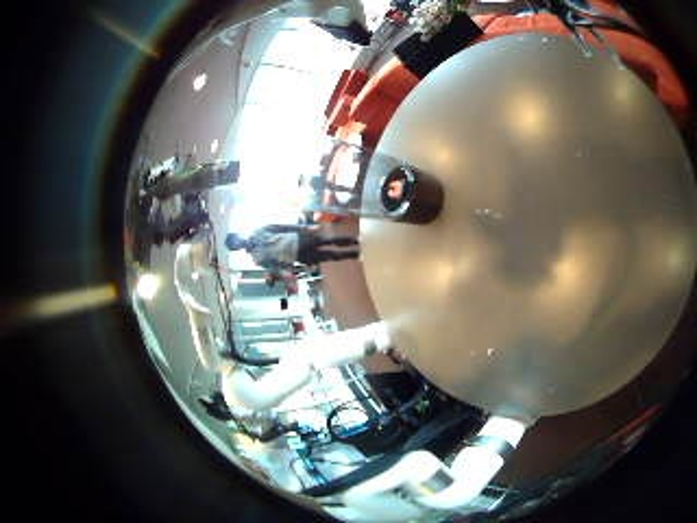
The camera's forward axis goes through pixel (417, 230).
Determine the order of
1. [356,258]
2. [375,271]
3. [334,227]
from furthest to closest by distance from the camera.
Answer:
1. [334,227]
2. [356,258]
3. [375,271]

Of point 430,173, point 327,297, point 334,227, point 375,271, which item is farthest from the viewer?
point 327,297

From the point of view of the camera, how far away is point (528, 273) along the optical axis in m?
0.209

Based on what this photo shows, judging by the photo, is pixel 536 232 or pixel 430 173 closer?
pixel 536 232

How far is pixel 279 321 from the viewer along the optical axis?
2645mm

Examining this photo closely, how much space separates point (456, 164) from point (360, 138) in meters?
1.659

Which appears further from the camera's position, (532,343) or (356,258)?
(356,258)

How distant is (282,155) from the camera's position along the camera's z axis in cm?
309.5

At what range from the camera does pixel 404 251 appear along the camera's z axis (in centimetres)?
41.3

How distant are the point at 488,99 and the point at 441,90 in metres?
0.167

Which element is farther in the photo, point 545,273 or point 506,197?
point 506,197

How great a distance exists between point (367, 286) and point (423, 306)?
6.149ft

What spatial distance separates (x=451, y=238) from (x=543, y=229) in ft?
0.535

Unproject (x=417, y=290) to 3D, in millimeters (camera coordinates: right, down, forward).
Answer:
(-3, 143, 372)

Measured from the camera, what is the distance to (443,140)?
0.342 meters

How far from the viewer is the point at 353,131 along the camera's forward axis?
1.738 meters

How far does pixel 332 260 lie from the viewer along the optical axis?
179.2 cm

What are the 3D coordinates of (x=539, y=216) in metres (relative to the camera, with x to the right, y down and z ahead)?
(0.175, -0.020, 0.203)

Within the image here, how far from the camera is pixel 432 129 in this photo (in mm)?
367

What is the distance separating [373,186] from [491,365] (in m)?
0.367

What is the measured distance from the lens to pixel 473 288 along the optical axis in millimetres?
272

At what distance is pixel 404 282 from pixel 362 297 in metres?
2.005

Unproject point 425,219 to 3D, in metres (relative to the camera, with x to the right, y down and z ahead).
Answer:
(0.015, -0.023, 0.330)
